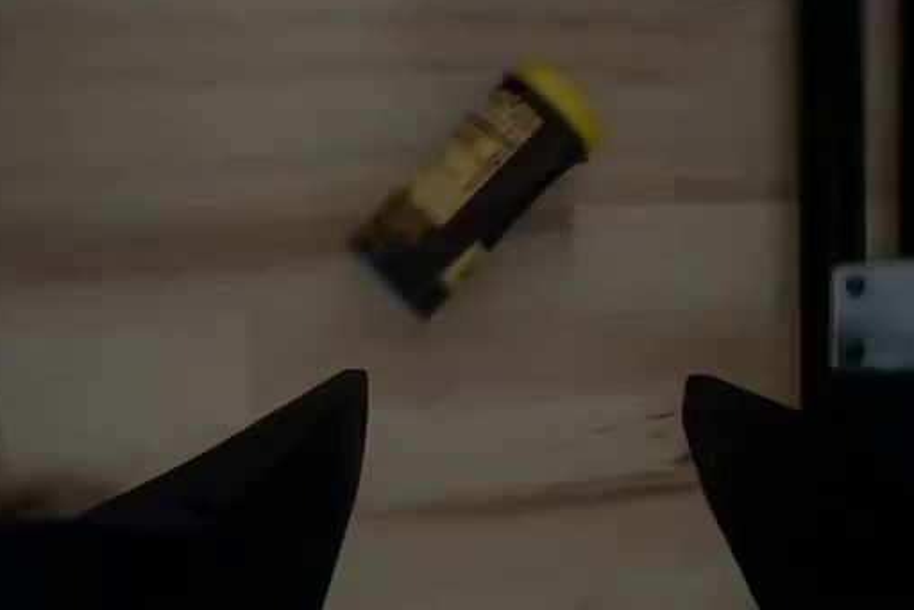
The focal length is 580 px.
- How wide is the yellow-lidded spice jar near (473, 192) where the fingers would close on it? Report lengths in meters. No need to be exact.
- 0.04 m
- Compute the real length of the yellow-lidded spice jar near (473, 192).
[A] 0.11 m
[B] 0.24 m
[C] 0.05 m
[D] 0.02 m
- [A] 0.11 m
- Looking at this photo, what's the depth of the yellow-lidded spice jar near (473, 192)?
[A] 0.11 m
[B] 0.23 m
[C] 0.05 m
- [B] 0.23 m
